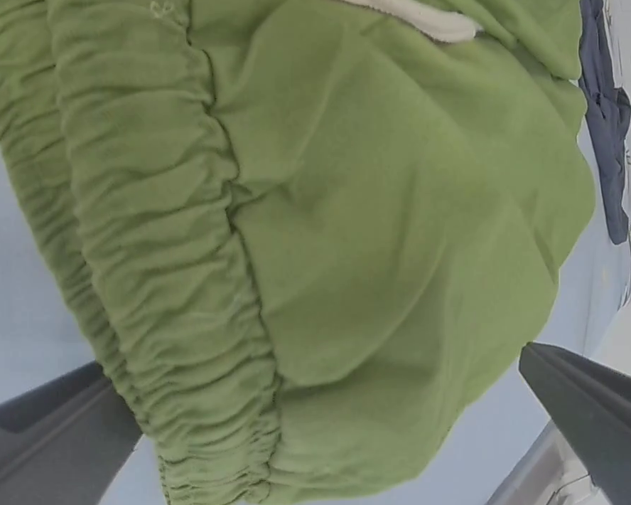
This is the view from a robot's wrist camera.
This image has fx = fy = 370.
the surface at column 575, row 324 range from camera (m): 0.416
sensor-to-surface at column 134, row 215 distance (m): 0.068
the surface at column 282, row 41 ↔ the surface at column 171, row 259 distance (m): 0.058
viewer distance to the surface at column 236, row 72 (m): 0.079
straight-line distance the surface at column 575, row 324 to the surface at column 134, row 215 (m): 0.518
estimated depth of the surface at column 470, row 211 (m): 0.112
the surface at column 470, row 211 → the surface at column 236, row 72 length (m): 0.082
